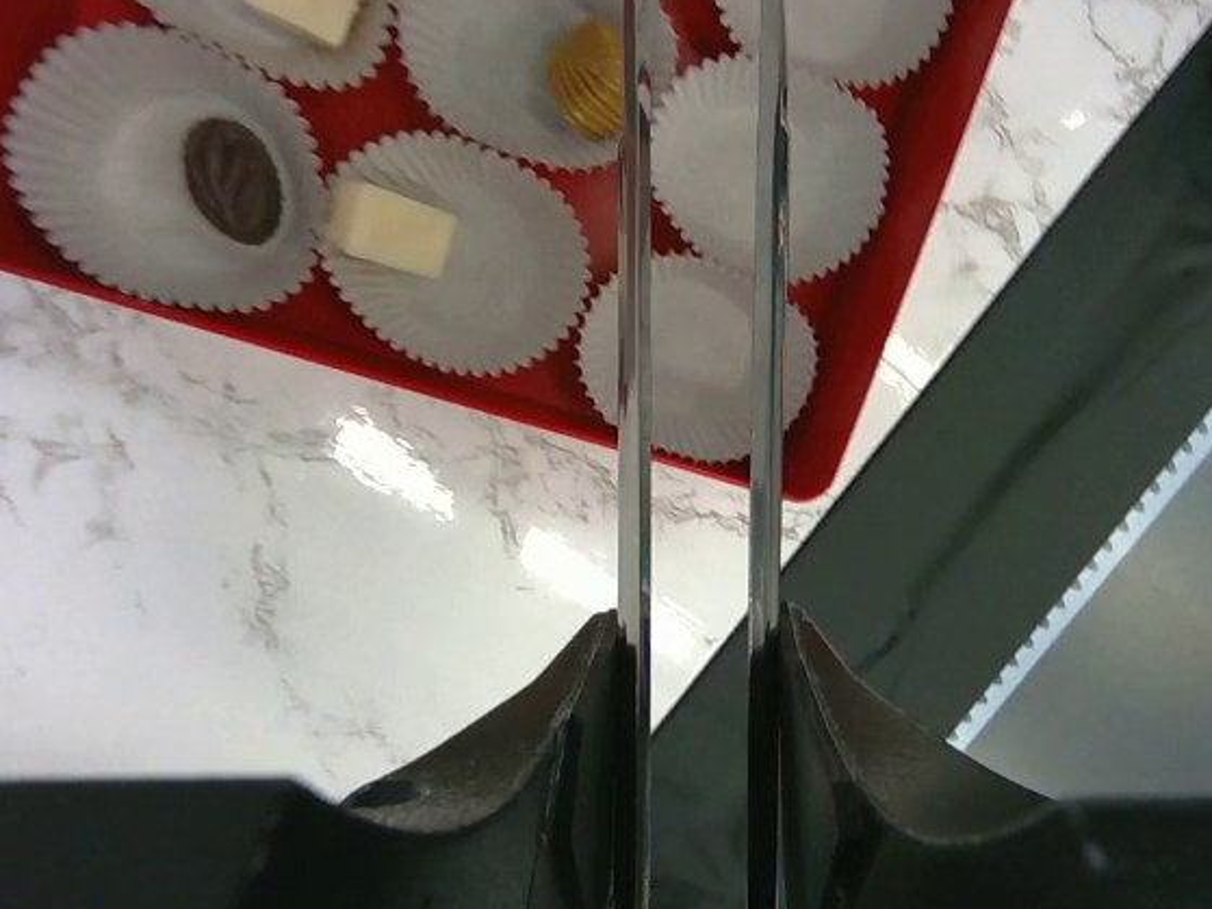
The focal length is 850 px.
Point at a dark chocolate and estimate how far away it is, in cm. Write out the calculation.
Pixel: (228, 165)
Endpoints: (234, 122), (234, 239)
Size in pixels = 239 − 122 = 117 px
Physical size ≈ 3.3 cm
Distance from the camera = focal length × physical size ÷ size in pixels = 850 × 3.3 ÷ 117 = 24.0 cm
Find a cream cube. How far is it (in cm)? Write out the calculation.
Pixel: (382, 228)
Endpoints: (331, 210), (449, 247)
Size in pixels = √((449 − 331)² + (247 − 210)²) = 124 px
Physical size ≈ 3.5 cm
Distance from the camera = focal length × physical size ÷ size in pixels = 850 × 3.5 ÷ 124 = 24.0 cm
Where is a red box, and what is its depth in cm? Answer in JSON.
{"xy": [851, 304], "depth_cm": 28.6}
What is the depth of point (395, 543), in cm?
30.6
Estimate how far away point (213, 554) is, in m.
0.29
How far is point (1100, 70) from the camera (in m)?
0.32
